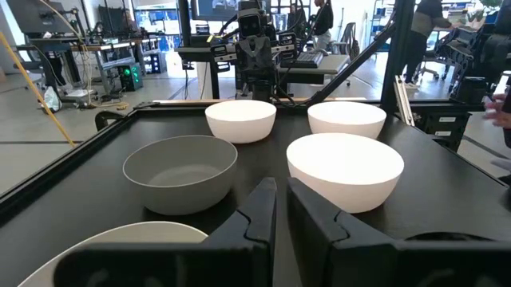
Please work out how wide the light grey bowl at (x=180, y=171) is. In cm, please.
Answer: 13.4 cm
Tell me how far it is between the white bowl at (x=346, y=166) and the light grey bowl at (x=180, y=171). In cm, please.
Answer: 27.8 cm
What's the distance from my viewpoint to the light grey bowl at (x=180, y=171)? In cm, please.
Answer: 43.5 cm
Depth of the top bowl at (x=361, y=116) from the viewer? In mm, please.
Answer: 564 mm
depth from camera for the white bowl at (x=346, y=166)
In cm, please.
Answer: 42.5 cm
